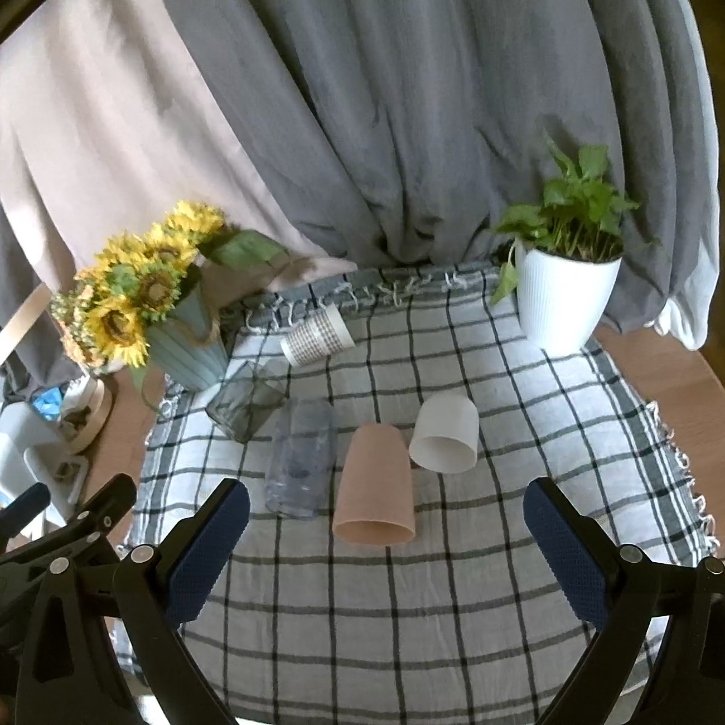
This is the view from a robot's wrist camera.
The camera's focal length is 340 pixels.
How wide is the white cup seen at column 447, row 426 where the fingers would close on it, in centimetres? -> 6.4 centimetres
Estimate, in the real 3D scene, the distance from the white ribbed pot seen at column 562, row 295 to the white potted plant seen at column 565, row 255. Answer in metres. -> 0.051 metres
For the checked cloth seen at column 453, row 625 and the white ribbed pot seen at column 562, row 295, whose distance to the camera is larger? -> The white ribbed pot
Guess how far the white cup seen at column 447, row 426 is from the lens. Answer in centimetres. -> 32.0 centimetres
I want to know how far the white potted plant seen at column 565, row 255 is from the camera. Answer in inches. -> 12.4 inches
